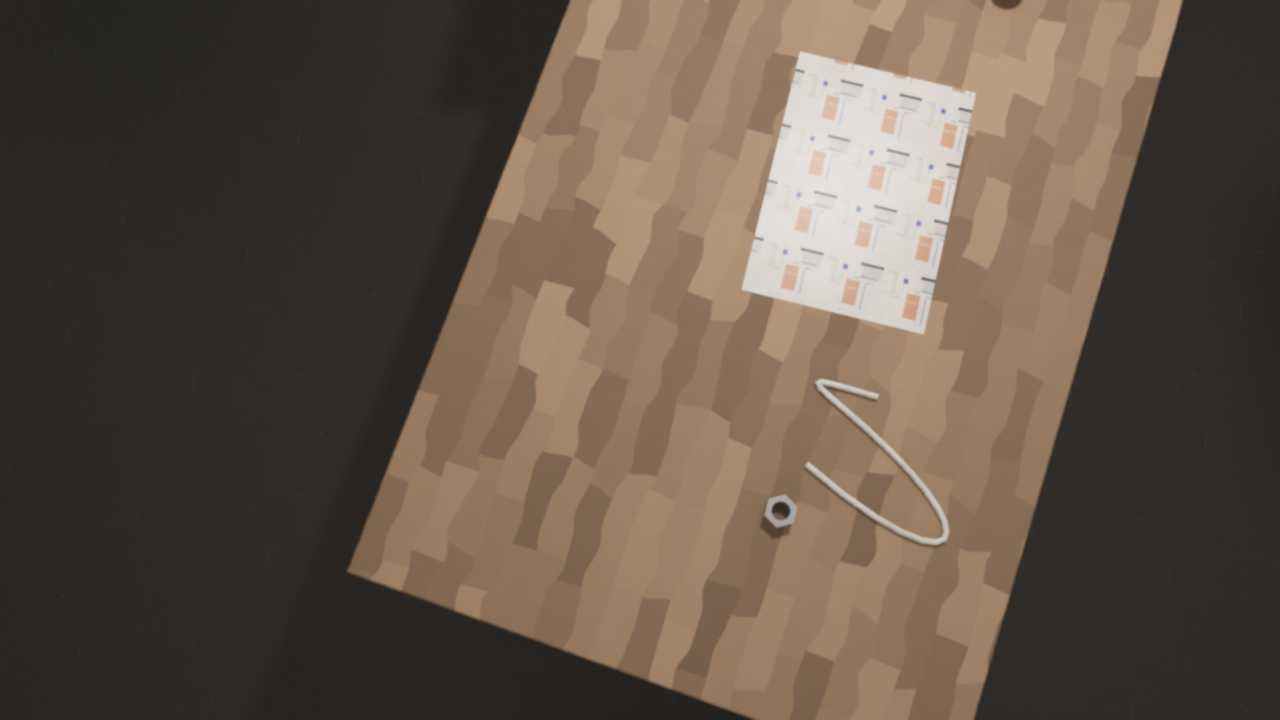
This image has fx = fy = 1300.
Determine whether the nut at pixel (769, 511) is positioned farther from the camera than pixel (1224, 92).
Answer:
No
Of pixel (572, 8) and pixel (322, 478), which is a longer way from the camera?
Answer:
pixel (322, 478)
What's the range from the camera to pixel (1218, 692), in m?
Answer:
2.01
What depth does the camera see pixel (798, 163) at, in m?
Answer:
1.50
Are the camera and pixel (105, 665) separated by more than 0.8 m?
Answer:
Yes
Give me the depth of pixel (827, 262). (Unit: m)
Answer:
1.48
